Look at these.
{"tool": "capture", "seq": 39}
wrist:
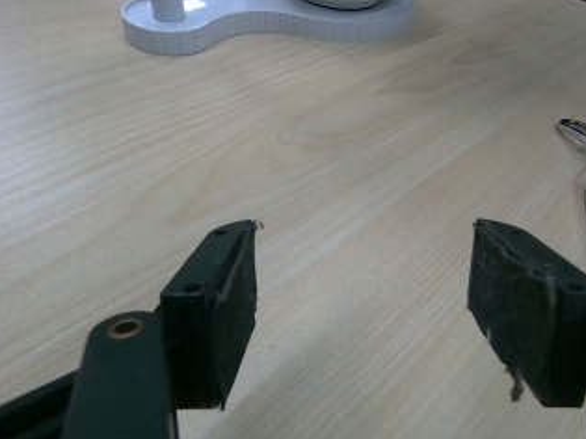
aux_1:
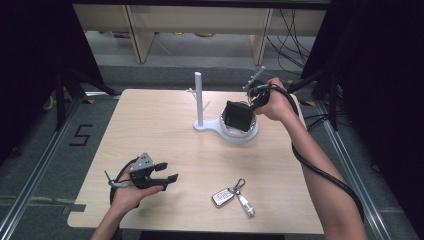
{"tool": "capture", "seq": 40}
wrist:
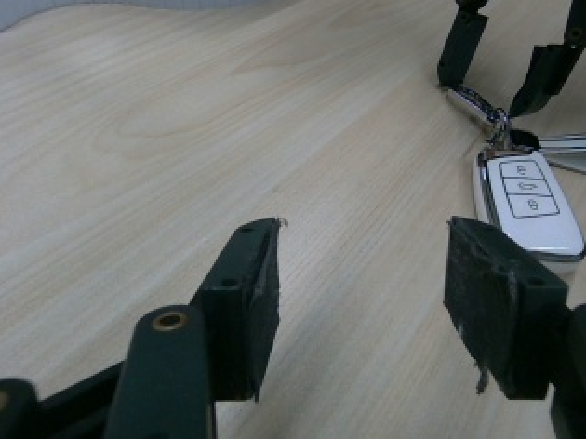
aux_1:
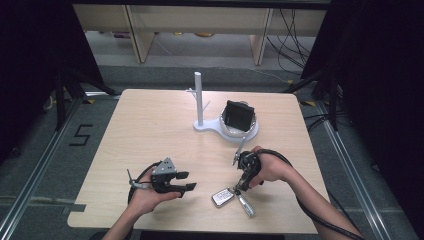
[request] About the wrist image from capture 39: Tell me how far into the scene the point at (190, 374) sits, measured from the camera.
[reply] 7.3 cm.
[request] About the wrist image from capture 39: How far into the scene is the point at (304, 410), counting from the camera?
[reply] 13.2 cm.
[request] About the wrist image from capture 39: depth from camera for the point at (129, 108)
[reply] 22.5 cm.
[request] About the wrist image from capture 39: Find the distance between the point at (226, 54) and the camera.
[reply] 27.2 cm.
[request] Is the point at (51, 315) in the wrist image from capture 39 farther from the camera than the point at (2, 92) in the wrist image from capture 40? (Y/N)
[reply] N.
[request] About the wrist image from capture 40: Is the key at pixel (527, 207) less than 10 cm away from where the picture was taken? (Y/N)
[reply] N.
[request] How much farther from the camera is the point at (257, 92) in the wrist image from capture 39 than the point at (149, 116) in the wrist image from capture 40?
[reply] 5.3 cm.
